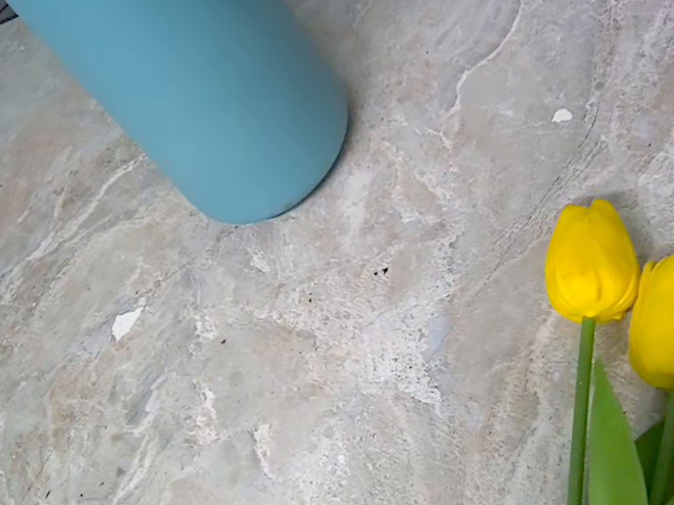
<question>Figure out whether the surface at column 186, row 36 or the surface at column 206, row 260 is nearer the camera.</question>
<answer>The surface at column 186, row 36</answer>
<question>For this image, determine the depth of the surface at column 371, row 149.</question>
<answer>Around 34.8 cm</answer>
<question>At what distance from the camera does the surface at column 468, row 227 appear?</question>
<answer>Around 29.5 cm</answer>
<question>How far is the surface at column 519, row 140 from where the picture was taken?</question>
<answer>Around 30.7 cm</answer>
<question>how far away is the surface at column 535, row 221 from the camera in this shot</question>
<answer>Around 28.1 cm</answer>
